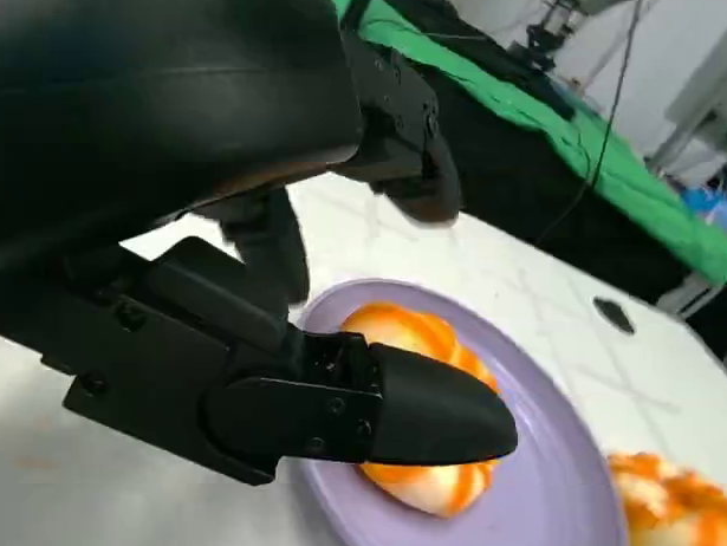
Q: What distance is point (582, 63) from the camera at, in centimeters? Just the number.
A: 167.6
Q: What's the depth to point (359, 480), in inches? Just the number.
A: 7.9
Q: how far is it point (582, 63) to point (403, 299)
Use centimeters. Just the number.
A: 175.9
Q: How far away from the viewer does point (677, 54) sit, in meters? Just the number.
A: 1.711
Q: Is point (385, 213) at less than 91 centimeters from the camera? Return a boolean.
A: True
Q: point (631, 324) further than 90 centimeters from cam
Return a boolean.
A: False
